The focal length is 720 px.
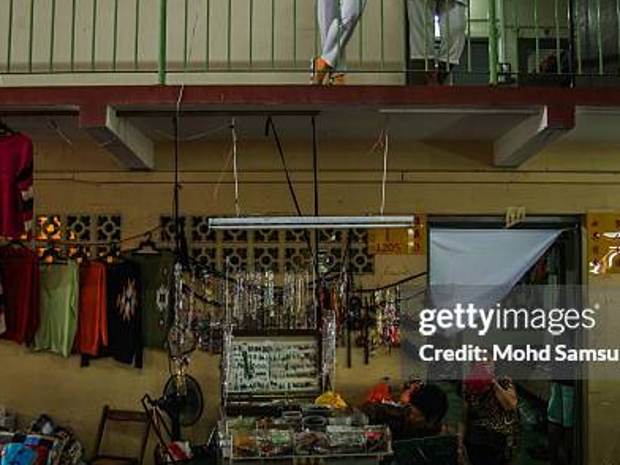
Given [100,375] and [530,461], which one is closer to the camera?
[100,375]

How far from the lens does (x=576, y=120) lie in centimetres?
621

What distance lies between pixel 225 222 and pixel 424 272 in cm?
257

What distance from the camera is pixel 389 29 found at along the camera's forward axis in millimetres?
7411

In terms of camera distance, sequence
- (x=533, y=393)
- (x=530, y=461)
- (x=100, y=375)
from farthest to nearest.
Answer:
(x=533, y=393) > (x=530, y=461) > (x=100, y=375)

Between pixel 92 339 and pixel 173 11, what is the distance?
3367 mm

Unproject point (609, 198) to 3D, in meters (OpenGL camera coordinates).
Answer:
(3.07, 0.35, -7.39)

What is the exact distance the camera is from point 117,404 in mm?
7196

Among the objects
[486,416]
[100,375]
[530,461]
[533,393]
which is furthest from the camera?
[533,393]

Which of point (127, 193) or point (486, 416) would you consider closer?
point (486, 416)

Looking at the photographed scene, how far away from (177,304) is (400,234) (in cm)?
236

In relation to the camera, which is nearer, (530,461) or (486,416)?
(486,416)

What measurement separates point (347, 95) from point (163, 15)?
5.35ft

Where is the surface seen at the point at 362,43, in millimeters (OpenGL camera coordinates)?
(542, 1932, -7379)

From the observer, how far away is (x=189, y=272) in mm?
6951

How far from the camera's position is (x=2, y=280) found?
705 cm

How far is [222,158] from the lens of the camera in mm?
7270

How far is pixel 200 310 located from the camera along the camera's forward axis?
22.3ft

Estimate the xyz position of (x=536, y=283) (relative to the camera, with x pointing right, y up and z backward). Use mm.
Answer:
(2713, -613, -8652)

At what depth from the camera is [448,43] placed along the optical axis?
6.48 metres

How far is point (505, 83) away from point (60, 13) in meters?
4.61

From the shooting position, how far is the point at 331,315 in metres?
6.36

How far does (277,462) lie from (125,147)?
307cm
